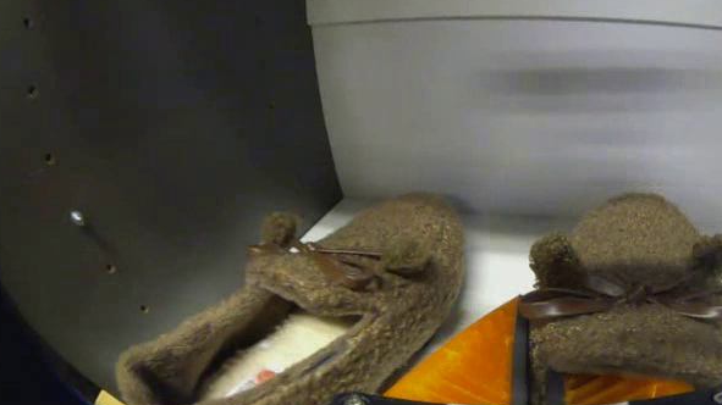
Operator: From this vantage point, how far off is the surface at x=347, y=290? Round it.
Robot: Somewhere near 15 centimetres.
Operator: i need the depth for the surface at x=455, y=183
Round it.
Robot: Roughly 27 centimetres from the viewpoint.
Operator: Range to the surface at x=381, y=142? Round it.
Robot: The depth is 28 centimetres.
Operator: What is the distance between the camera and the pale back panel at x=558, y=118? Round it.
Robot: Looks like 21 centimetres.
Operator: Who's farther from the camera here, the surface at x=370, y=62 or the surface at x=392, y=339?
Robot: The surface at x=370, y=62 is more distant.
